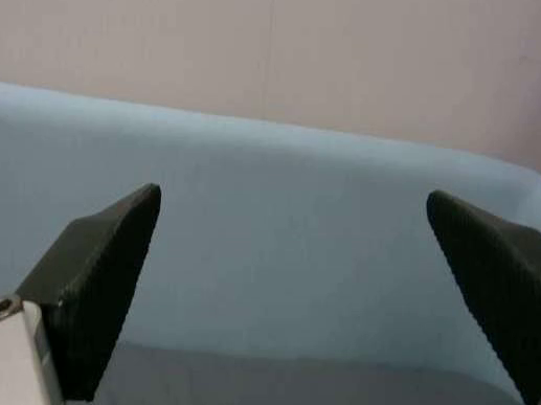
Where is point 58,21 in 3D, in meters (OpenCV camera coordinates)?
(-0.273, -0.175, 0.428)

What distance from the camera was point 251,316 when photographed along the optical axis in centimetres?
39.9

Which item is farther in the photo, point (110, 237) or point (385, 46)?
point (385, 46)

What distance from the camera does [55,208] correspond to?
36.0 centimetres

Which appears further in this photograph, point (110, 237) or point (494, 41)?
point (494, 41)

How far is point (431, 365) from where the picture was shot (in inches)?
17.40

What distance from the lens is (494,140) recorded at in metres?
0.501

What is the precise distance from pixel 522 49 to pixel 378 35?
0.210 meters

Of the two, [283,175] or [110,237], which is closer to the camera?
[110,237]

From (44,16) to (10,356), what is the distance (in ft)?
1.571

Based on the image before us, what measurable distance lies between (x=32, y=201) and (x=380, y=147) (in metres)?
0.385

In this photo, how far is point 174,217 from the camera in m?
0.369

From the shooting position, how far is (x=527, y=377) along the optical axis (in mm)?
85

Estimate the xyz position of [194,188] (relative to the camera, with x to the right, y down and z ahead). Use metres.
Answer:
(-0.083, -0.011, 0.367)

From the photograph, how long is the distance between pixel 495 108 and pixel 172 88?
460mm

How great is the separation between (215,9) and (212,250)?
237 millimetres

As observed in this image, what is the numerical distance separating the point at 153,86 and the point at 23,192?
0.589 feet

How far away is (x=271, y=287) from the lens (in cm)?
39.3

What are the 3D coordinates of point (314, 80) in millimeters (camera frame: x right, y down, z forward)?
(60, -126, 466)

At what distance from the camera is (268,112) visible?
1.533 feet

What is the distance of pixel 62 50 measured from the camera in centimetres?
43.4
